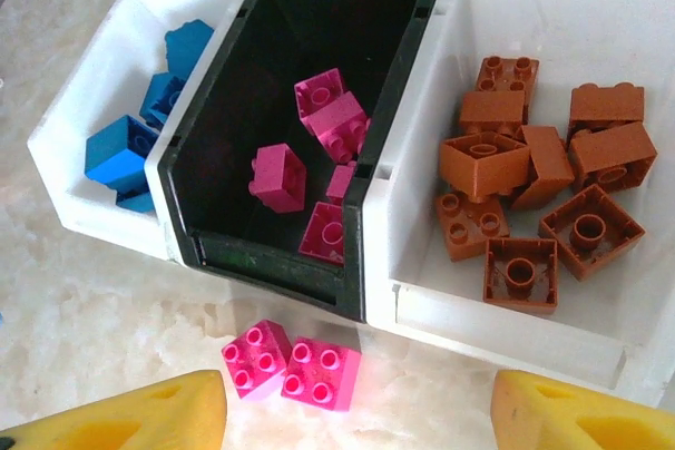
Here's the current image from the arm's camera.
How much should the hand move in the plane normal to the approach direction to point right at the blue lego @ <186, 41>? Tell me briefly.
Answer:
Move the gripper 117 mm left and 57 mm up.
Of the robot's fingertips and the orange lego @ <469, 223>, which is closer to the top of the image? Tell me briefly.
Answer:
The orange lego @ <469, 223> is closer to the top edge than the robot's fingertips.
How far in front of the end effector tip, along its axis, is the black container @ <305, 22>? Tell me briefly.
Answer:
Approximately 241 mm.
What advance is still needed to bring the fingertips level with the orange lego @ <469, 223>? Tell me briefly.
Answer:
Estimated 132 mm.
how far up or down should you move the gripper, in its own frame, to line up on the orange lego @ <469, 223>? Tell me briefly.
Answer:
It's 22 mm down.
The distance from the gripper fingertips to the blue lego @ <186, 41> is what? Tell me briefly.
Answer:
I'd put it at 289 mm.
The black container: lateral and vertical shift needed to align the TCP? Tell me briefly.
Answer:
Shift it 32 mm left and 69 mm up.
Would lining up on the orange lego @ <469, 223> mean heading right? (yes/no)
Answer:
Yes
